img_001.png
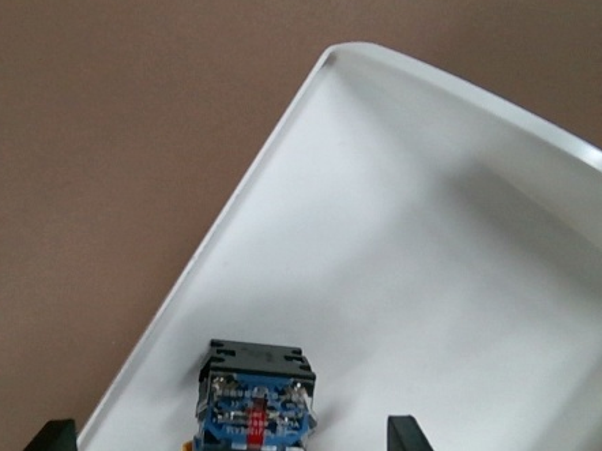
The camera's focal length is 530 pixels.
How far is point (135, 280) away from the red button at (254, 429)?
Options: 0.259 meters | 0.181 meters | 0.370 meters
0.181 meters

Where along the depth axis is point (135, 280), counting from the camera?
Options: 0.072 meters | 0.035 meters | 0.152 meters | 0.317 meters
0.317 meters

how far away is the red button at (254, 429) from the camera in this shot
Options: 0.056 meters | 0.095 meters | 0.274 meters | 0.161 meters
0.161 meters

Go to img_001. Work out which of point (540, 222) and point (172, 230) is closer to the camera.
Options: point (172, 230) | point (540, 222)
point (540, 222)

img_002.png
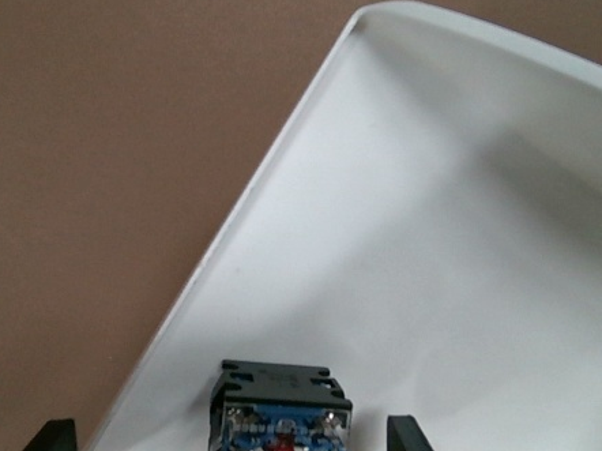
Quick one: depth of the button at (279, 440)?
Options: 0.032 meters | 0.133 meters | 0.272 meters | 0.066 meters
0.133 meters

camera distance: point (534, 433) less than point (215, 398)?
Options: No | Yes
No

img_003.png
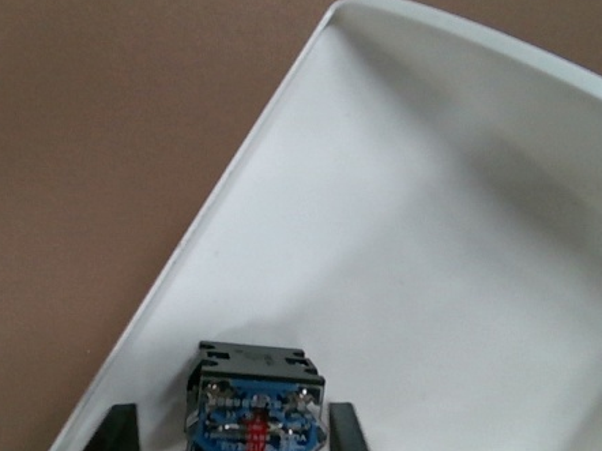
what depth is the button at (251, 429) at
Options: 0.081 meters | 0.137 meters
0.137 meters

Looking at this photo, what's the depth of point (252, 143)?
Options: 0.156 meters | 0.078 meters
0.156 meters

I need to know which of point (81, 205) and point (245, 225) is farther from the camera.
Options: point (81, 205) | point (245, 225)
point (81, 205)

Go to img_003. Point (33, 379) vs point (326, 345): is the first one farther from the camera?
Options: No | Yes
Yes

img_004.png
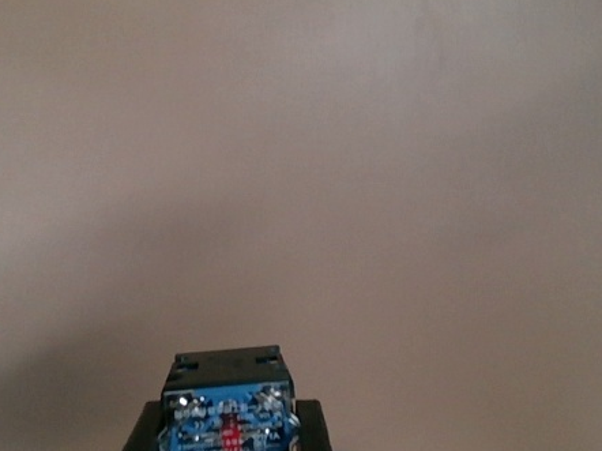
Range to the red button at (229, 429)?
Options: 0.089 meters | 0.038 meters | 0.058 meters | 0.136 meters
0.136 meters

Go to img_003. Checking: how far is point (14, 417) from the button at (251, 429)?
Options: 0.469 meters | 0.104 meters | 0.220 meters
0.220 meters

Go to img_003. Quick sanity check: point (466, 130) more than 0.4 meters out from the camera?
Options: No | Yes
No

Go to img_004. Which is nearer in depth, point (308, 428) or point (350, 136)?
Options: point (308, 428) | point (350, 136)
point (308, 428)

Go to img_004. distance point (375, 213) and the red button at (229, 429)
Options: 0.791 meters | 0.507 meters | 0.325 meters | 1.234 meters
0.325 meters

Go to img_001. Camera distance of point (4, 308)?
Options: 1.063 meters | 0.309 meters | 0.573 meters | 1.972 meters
0.309 meters

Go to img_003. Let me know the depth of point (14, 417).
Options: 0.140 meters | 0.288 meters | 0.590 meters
0.288 meters

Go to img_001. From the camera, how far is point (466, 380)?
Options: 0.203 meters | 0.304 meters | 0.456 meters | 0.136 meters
0.203 meters

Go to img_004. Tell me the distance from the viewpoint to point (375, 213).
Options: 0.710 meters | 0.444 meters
0.444 meters

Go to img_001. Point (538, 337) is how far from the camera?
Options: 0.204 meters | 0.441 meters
0.204 meters

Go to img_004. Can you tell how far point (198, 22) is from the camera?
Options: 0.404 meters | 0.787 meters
0.404 meters

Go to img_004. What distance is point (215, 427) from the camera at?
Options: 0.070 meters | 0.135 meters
0.135 meters

